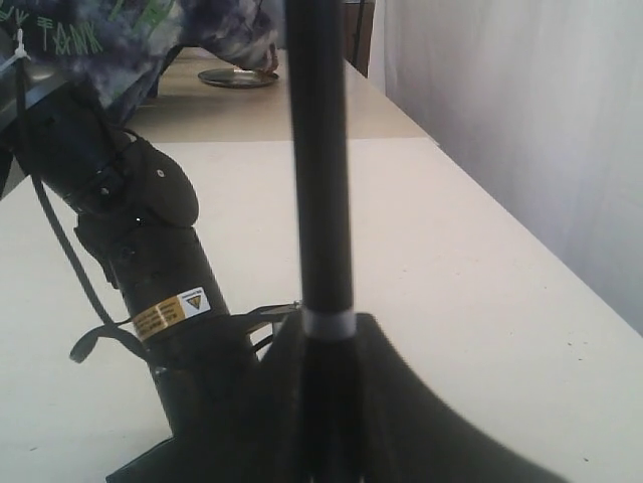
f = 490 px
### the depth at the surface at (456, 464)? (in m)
Depth: 0.060 metres.

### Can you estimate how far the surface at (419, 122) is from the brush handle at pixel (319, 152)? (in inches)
~56.9 inches

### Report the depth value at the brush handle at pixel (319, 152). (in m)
The brush handle at pixel (319, 152) sits about 0.087 metres away.

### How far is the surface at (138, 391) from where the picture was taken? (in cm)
About 40.9 centimetres.

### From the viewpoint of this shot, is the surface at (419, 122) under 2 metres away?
Yep

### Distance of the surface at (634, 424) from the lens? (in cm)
Roughly 39.2 centimetres.

